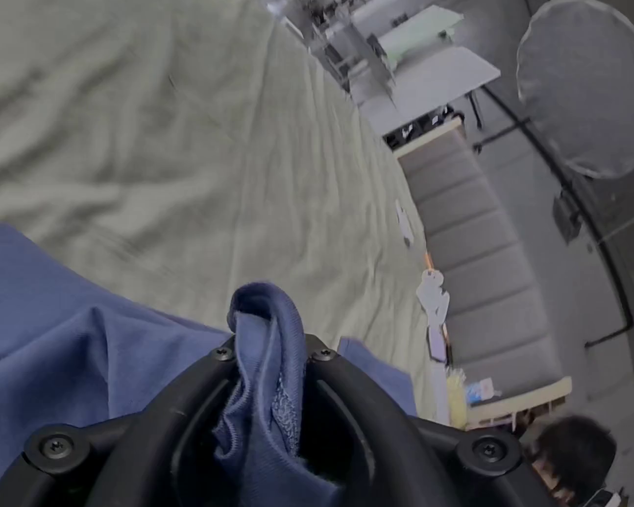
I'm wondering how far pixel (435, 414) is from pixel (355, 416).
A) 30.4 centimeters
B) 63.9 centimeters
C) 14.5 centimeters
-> B
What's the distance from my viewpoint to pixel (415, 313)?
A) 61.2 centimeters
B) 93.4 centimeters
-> A
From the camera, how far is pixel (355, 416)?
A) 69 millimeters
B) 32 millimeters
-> A
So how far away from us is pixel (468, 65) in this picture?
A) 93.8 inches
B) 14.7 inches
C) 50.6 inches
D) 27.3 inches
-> A
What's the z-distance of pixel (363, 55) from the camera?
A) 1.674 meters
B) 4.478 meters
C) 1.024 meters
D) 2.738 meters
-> D
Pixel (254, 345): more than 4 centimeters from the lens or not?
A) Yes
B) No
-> A
